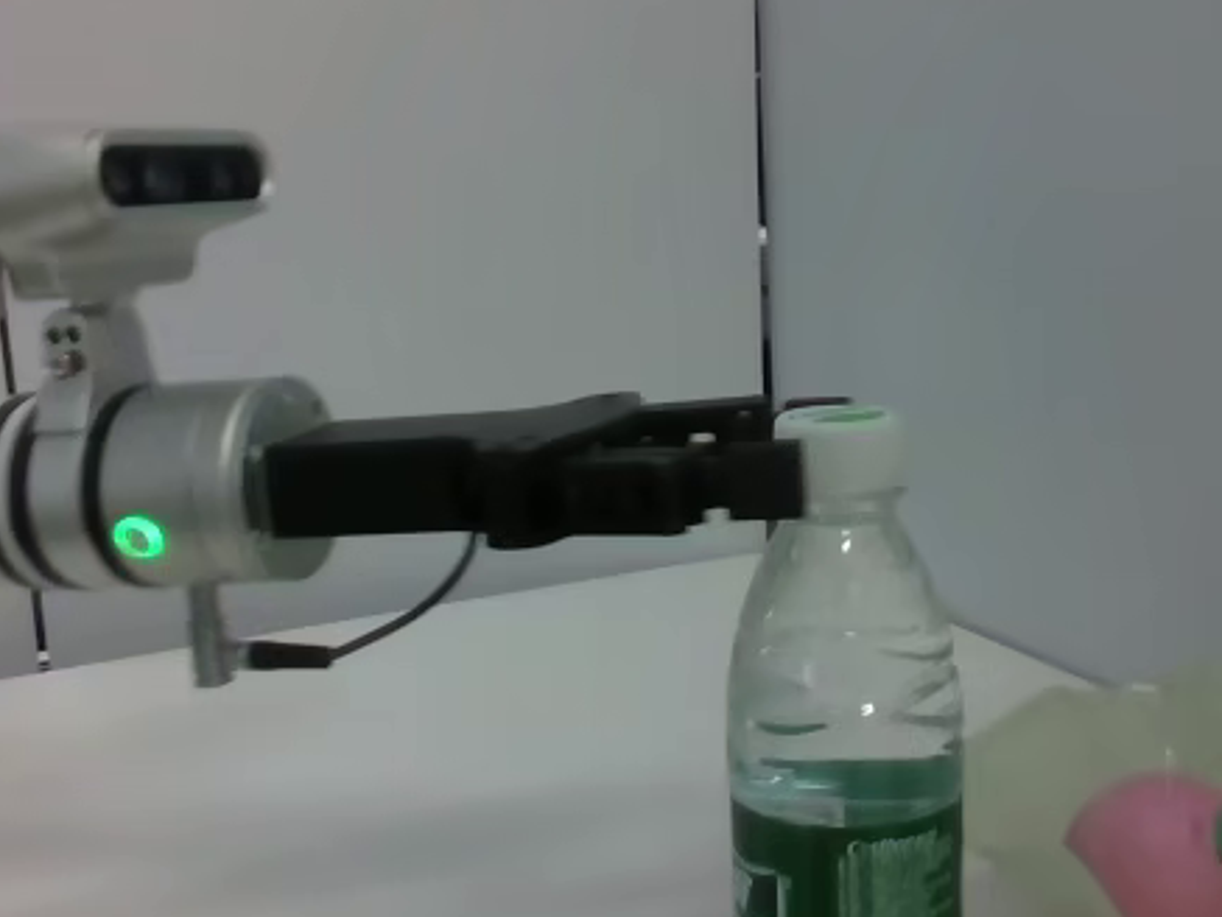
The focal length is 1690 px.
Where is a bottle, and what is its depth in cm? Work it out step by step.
Location: (843, 680)
Opposite edges: (731, 759), (960, 759)
Size in the image = 960 - 731 = 229 px
Physical size ≈ 5.6 cm
Depth = focal length × physical size / size in the image = 1690 × 5.6 / 229 = 41.3 cm
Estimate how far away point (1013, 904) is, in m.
0.551
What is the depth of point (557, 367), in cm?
94.3
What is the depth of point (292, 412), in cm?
46.7
